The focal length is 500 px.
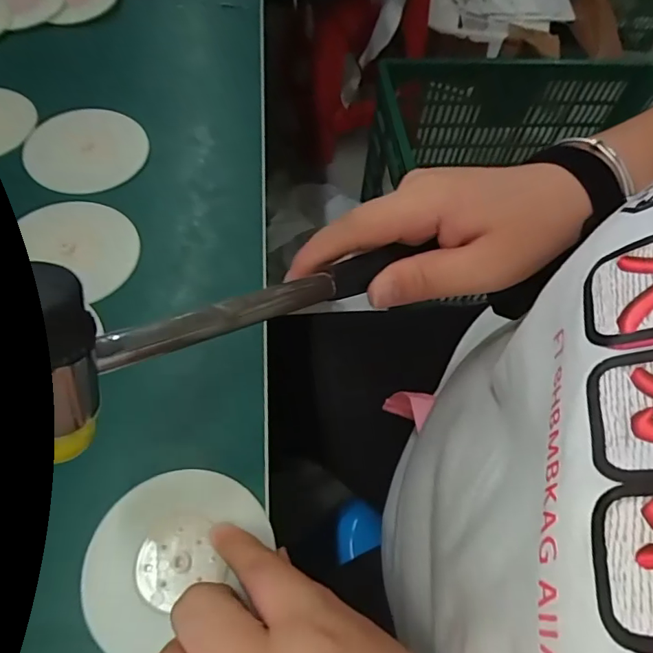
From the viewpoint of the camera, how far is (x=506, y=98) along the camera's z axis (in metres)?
1.143

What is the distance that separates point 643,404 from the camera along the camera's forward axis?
14.7cm

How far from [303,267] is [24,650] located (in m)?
0.207

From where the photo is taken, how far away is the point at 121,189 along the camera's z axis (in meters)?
0.361

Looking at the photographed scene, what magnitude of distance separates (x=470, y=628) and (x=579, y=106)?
4.222 ft

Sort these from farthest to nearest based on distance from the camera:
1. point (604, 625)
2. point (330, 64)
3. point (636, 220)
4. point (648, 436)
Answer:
point (330, 64) > point (636, 220) > point (648, 436) > point (604, 625)

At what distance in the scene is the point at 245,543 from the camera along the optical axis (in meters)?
0.221

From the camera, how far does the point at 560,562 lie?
0.140 metres

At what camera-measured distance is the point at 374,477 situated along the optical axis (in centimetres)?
55.1

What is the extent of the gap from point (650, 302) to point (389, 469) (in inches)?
16.96

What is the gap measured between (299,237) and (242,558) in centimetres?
81.0

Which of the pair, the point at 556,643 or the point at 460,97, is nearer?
the point at 556,643

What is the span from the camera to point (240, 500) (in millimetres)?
255

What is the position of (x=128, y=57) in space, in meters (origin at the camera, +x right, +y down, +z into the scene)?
(-0.178, -0.242, 0.447)

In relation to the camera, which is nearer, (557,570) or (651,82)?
(557,570)

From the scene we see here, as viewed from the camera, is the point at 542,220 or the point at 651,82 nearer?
the point at 542,220

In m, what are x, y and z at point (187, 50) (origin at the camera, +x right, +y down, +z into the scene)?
(-0.129, -0.256, 0.461)

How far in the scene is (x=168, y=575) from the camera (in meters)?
0.232

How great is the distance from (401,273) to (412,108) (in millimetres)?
1033

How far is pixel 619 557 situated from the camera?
126 mm

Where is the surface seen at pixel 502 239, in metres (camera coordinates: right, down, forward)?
(0.083, -0.041, 0.234)

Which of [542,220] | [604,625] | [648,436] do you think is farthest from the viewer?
[542,220]

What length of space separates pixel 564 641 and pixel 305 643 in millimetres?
84
